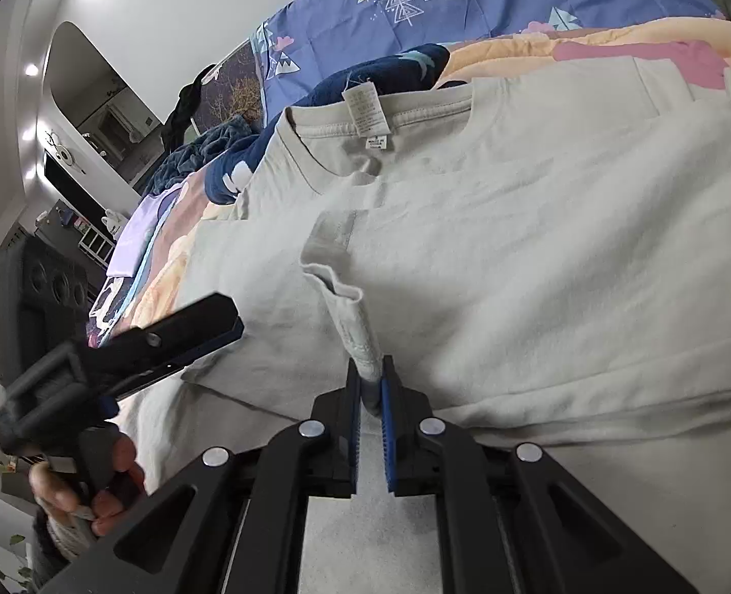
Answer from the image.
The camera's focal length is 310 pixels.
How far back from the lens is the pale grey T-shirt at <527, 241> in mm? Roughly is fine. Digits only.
114
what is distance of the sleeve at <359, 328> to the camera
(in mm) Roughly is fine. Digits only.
130
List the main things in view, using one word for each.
Shirt, gripper, hand, blanket, tag, lights
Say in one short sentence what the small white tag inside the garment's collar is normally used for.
It normally gives information such as the garment's size and care instructions.
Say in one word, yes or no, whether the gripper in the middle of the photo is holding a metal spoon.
No
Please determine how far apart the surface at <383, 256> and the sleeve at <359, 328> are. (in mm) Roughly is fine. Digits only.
45
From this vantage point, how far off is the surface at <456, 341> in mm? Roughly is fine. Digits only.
114
